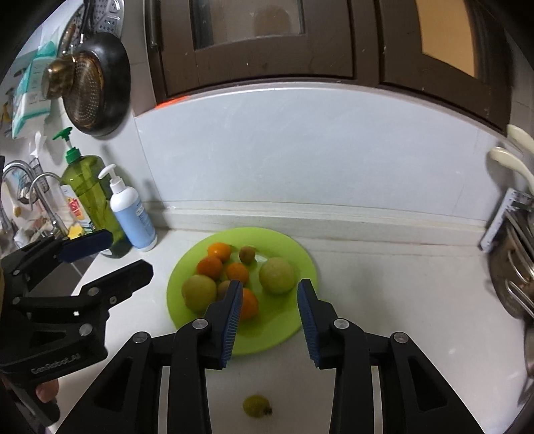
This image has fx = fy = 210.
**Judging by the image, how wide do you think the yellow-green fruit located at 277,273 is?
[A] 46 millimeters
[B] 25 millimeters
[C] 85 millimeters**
[A] 46 millimeters

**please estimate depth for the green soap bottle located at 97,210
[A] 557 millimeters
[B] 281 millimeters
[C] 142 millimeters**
[B] 281 millimeters

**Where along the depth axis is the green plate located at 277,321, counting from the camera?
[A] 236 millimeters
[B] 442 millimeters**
[A] 236 millimeters

